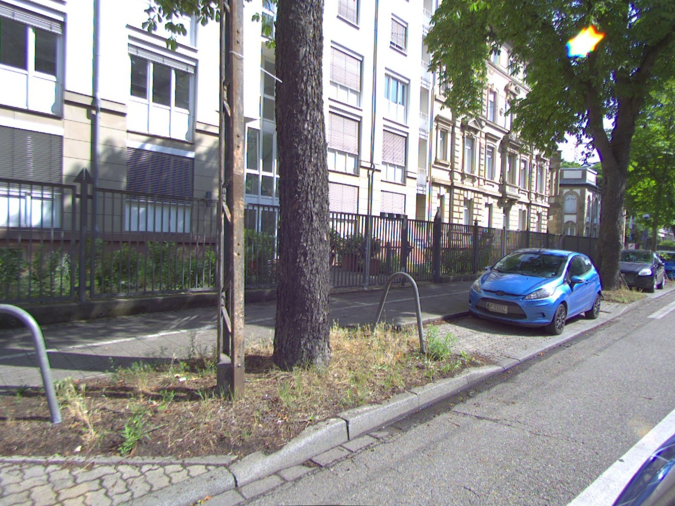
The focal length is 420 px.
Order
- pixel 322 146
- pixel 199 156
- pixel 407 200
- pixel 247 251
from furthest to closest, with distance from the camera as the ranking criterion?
1. pixel 407 200
2. pixel 199 156
3. pixel 322 146
4. pixel 247 251

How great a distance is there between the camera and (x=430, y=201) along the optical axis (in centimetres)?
2386

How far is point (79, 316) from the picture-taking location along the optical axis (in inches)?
250

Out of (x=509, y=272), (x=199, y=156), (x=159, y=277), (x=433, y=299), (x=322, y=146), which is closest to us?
(x=322, y=146)

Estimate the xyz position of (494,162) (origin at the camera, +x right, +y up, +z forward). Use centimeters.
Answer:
(1107, 616, 2973)

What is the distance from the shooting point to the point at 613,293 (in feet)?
39.1

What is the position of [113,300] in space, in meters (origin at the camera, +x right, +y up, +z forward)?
(-3.60, -0.74, 6.65)

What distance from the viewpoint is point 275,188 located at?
62.9 ft

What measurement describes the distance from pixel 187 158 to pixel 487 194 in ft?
70.5

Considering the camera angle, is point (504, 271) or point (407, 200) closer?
point (504, 271)

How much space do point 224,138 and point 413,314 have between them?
17.6ft

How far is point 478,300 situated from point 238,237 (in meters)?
5.86

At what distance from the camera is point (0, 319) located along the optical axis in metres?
5.65

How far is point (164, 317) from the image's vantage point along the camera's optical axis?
677 centimetres

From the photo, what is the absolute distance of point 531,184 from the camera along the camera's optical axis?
113ft

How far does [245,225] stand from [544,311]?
595 centimetres

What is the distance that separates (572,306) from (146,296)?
7.73 metres

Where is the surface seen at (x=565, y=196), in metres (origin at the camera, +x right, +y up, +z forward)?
(24.80, 5.92, 46.00)

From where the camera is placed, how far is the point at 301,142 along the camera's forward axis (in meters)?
4.07

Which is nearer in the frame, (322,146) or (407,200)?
(322,146)

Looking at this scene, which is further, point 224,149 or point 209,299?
point 209,299

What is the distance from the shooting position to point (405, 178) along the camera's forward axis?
2236 cm

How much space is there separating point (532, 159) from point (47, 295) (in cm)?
3536
